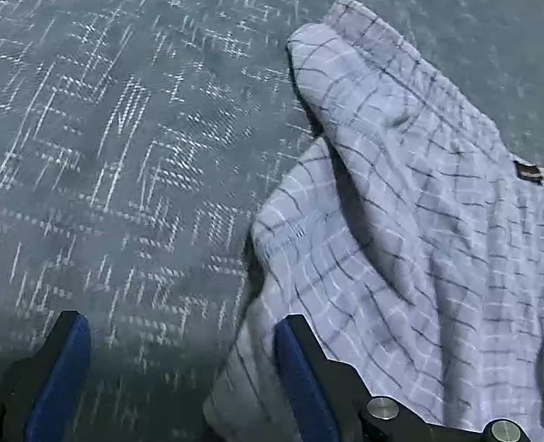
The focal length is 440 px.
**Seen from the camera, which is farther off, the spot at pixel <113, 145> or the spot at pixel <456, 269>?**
The spot at pixel <456, 269> is the more distant one.

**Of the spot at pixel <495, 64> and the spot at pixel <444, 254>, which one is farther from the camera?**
Farther: the spot at pixel <495, 64>

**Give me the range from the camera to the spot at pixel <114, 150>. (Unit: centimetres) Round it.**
Maybe 14 centimetres.

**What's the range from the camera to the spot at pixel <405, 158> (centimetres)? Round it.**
Depth: 19 centimetres.

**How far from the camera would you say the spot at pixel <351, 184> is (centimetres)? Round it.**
About 17 centimetres.

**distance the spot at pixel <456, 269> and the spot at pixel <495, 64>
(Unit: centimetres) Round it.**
Close to 24 centimetres.

